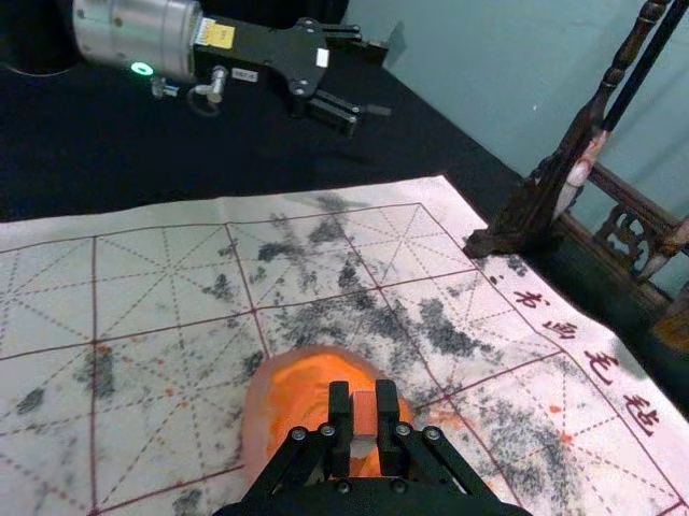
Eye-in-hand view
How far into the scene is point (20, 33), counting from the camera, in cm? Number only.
28.1
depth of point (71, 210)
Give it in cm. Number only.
34.1
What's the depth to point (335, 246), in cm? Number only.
36.1
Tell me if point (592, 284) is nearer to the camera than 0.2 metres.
no
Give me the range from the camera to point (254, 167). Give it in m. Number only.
0.435
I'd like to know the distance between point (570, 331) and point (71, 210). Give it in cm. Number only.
40.2
